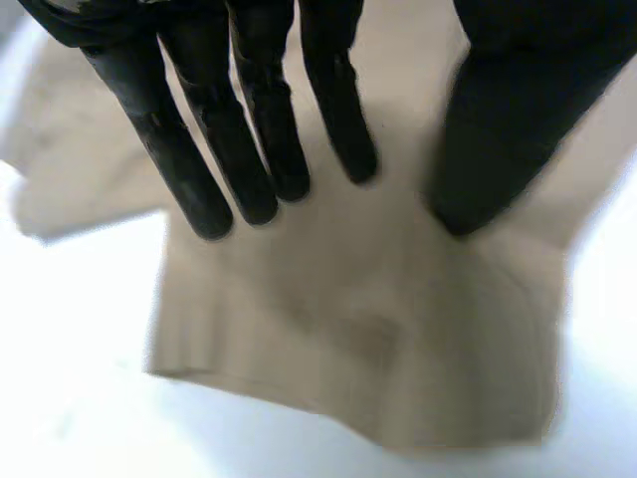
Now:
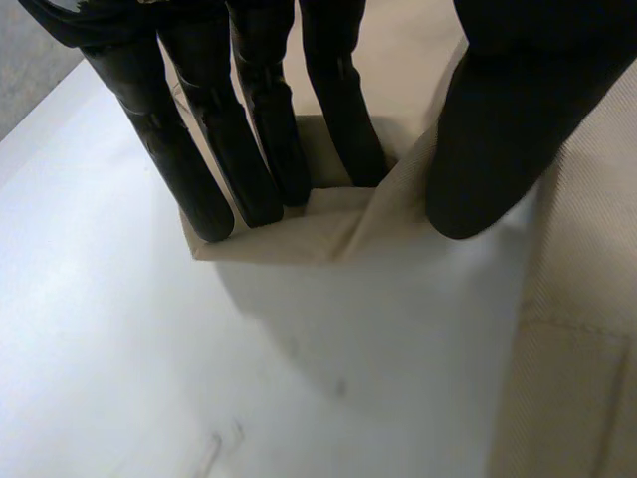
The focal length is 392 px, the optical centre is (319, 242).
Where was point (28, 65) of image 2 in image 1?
out of view
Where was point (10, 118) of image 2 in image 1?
out of view
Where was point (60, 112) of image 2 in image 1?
out of view
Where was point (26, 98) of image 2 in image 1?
out of view
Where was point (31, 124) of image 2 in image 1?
out of view
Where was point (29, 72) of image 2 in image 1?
out of view
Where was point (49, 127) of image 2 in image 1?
out of view
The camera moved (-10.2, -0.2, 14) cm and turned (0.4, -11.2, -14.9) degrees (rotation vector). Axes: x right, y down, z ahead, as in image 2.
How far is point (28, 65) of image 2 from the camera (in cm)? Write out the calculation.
Match in image 1: out of view, so can't triangulate
Depth ≈ 49.8 cm
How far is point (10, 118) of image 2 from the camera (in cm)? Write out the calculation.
Match in image 1: out of view, so can't triangulate
Depth ≈ 50.9 cm
